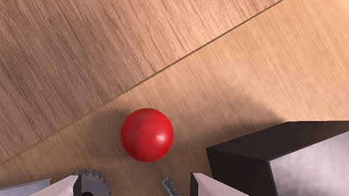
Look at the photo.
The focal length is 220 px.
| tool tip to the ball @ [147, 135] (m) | 0.033 |
